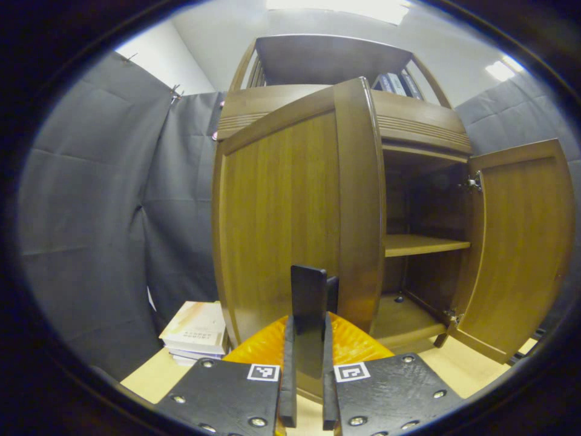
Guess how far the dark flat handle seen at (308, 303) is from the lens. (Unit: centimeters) About 12.1 cm from the camera.
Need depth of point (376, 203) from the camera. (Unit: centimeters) It's about 13.6 cm away.
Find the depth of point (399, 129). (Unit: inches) Roughly 10.3 in.
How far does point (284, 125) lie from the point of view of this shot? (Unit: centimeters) 20.0 cm from the camera.
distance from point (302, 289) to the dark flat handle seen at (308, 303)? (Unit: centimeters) Straight line: 1.2 cm.
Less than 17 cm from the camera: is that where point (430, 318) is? No
